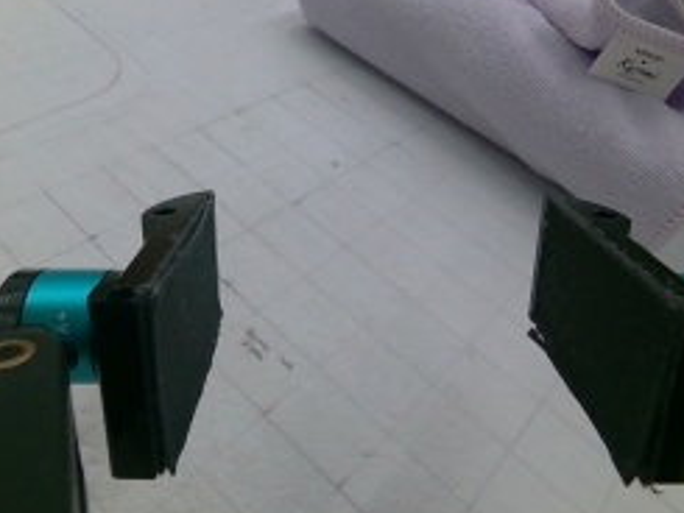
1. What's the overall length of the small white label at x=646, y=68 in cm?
roughly 2.7 cm
